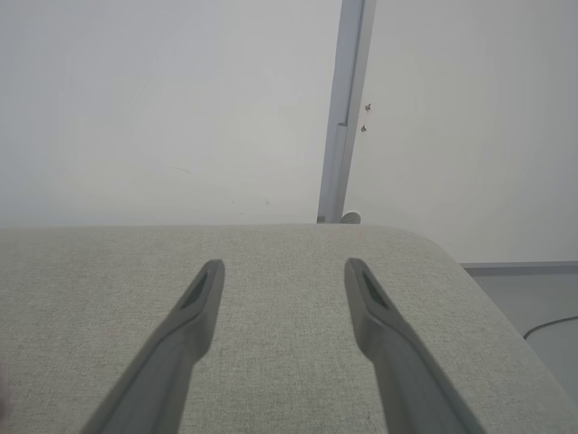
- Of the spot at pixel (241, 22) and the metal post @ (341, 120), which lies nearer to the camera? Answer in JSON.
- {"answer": "spot at pixel (241, 22)"}
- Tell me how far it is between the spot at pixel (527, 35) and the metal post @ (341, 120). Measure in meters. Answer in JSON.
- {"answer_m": 0.363}
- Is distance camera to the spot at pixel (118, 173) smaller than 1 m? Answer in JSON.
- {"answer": true}
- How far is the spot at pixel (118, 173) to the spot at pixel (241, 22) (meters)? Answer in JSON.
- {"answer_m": 0.321}
